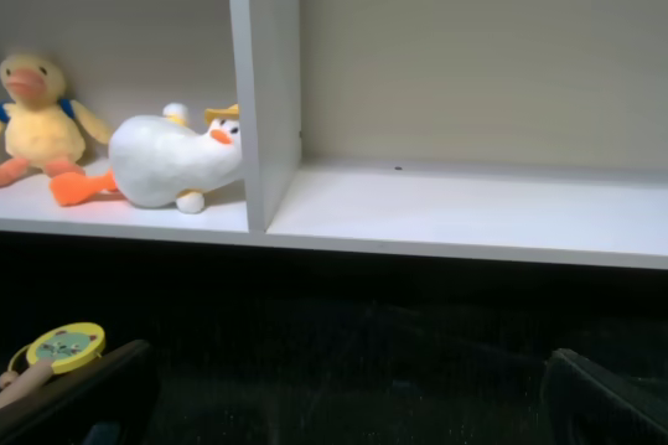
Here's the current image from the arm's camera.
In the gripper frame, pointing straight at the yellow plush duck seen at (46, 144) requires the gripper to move down.
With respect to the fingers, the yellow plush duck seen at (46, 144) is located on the left.
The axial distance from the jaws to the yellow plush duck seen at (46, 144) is 29 cm.
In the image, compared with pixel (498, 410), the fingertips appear higher.
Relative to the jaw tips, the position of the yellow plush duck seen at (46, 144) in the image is higher.
